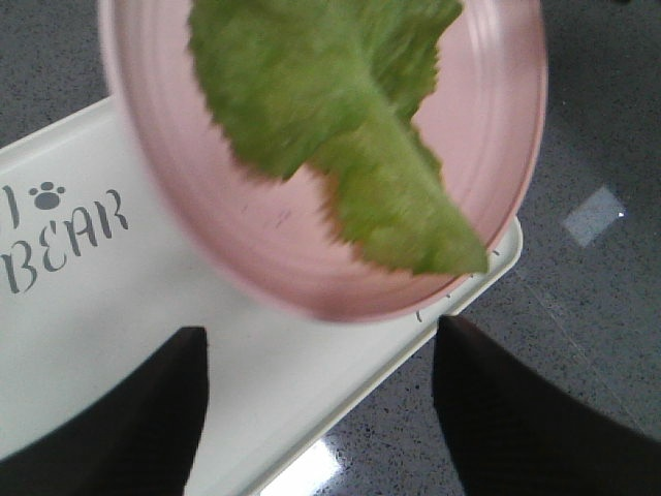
Query: I'd like to know the distance between the surface at (510, 124) and the surface at (104, 448). Answer in millimeters. Just the number.
Result: 228
Query: What's the depth of the surface at (511, 103) in this frame? Answer in millimeters. Just the number.
Result: 246
Query: I need to know: is the surface at (435, 182) nearer the camera than the surface at (606, 267) is? Reply YES or NO.
Result: YES.
Query: Which has the larger depth value, the surface at (510, 124) or the surface at (104, 448)?
Result: surface at (510, 124)
Query: Let me know the depth of the surface at (554, 425). Answer in millimeters. Just the number.
Result: 74
Query: I'm wondering how far the surface at (506, 285) is from the surface at (554, 425). Answer in millimeters. Just the number.
Result: 341
Query: Determine whether the surface at (506, 285) is positioned at a distance of less than 240 mm from the camera. Reply YES or NO.
Result: NO.
Query: Tell me how far it is between the surface at (435, 182) and the surface at (511, 103). Answer in millimeters. Just the number.
Result: 83
